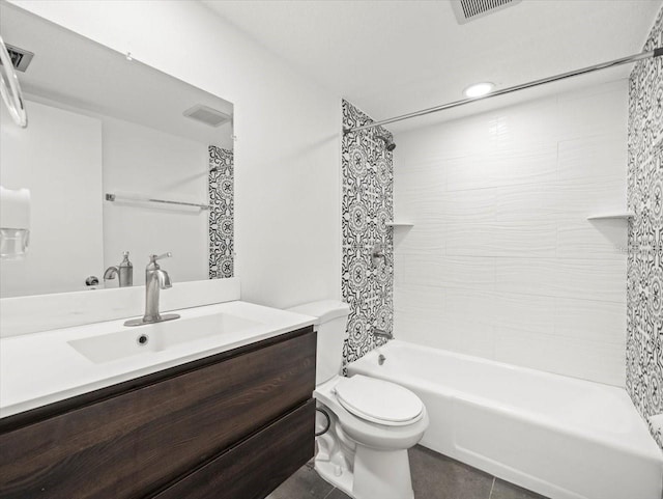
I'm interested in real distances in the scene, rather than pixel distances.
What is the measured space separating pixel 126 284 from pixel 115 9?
3.14 ft

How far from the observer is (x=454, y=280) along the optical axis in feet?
8.19

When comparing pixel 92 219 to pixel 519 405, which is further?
pixel 519 405

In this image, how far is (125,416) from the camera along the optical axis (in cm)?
64

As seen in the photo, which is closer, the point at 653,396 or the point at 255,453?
the point at 255,453

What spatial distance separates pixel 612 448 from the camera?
4.54 feet

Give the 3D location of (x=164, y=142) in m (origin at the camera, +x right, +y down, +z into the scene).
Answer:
(-0.66, -0.42, 1.23)

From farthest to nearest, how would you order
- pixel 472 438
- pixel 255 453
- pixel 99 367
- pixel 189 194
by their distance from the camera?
pixel 472 438
pixel 189 194
pixel 255 453
pixel 99 367

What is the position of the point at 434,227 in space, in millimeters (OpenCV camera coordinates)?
(861, -182, 2586)

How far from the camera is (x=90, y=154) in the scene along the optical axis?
103cm

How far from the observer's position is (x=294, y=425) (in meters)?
1.03

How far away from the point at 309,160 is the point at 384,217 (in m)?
1.00

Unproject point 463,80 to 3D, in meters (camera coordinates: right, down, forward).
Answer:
(0.83, -1.06, 1.94)

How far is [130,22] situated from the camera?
1110mm

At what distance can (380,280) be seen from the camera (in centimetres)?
262

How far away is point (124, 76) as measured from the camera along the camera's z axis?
1.13 metres

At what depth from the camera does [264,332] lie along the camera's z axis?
0.93 metres

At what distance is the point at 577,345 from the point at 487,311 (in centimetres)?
56

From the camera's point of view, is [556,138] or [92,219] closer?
[92,219]

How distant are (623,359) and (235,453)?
7.76 feet

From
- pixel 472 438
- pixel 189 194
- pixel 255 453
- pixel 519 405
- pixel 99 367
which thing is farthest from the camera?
pixel 519 405

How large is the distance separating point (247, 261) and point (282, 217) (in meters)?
0.34

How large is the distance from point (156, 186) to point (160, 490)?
983 millimetres
